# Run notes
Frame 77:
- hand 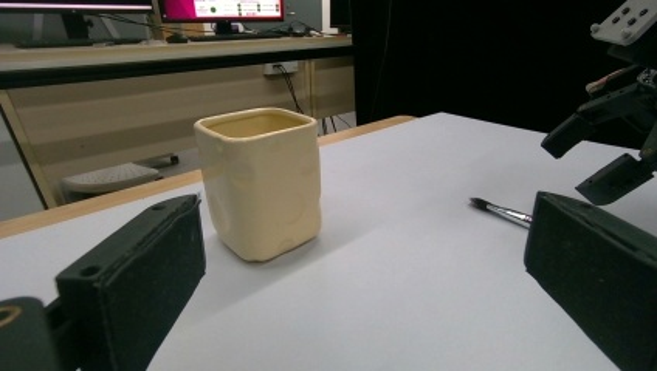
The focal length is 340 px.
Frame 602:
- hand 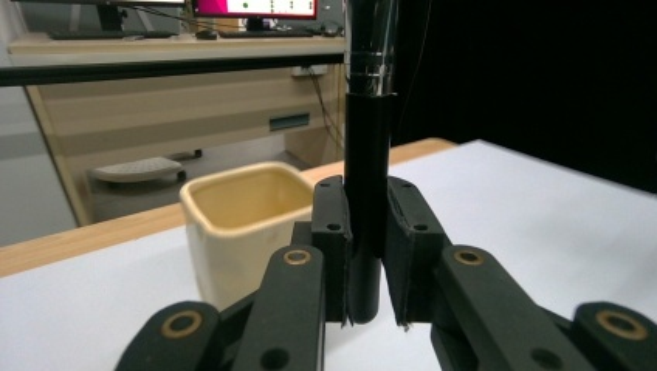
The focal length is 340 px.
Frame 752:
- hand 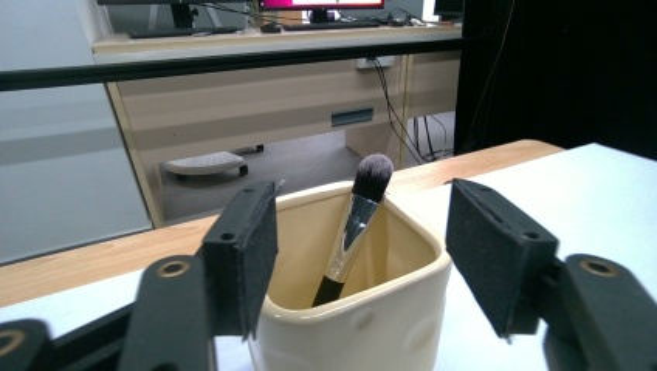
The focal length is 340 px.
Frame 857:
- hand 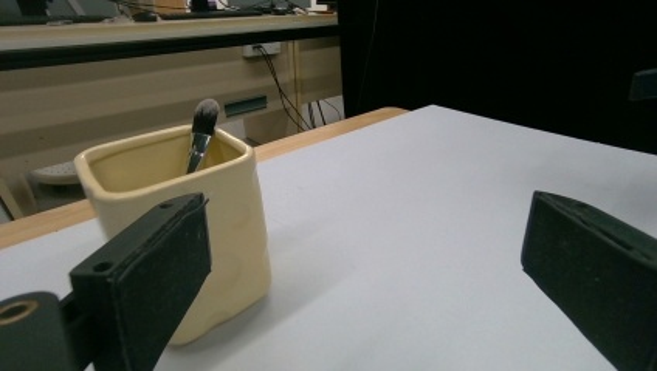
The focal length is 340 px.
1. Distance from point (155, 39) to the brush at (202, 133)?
92.9 centimetres
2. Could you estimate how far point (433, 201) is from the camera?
34.4 centimetres
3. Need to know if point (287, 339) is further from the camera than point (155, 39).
no
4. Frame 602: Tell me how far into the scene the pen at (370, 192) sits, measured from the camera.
8.6 centimetres
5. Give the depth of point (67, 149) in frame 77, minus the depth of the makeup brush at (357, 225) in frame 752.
101.8 centimetres
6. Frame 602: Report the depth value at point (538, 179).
50.0 centimetres
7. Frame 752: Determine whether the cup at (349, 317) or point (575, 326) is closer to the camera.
point (575, 326)
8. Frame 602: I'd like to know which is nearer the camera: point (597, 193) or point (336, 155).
point (597, 193)
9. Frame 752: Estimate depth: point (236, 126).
134.0 centimetres
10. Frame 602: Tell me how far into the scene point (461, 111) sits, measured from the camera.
153.0 centimetres
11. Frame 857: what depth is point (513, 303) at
22.7 centimetres
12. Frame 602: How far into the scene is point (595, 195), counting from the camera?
45.7 centimetres
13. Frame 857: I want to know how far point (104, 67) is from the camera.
114.0 centimetres
